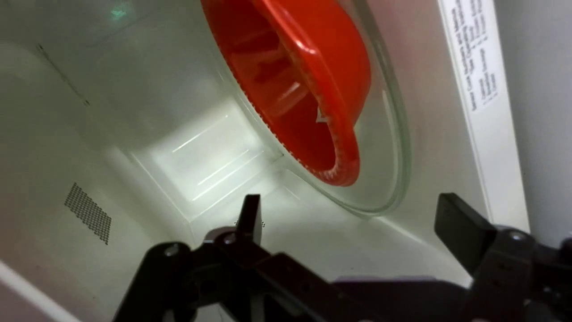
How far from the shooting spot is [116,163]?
1.484 feet

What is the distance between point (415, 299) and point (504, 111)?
143 mm

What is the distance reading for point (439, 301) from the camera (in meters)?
0.088

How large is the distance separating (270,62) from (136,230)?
0.278 metres

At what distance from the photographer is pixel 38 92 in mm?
356

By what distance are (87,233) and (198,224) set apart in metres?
0.301

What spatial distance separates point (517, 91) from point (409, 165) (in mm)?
77

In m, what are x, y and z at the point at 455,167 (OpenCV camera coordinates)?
(0.104, 0.003, 0.204)

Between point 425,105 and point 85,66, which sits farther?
point 85,66

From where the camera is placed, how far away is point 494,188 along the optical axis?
20.0 centimetres

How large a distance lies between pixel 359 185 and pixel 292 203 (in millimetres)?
200

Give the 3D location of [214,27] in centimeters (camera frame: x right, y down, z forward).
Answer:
(-5.0, -9.1, 22.0)

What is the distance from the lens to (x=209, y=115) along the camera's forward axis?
1.855 ft

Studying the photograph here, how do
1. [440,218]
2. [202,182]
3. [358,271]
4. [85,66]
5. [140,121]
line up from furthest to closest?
[202,182] → [140,121] → [85,66] → [358,271] → [440,218]

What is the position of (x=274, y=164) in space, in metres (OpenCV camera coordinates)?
(-0.026, 0.003, 0.597)

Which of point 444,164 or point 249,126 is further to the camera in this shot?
point 249,126

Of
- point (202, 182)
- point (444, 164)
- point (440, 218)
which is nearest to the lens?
point (440, 218)

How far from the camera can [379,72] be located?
17.5cm

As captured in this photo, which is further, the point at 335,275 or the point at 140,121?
the point at 140,121

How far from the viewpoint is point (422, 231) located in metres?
0.300

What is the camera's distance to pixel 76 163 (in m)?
0.344

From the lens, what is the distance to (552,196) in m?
0.224

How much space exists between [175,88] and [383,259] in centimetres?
40.2
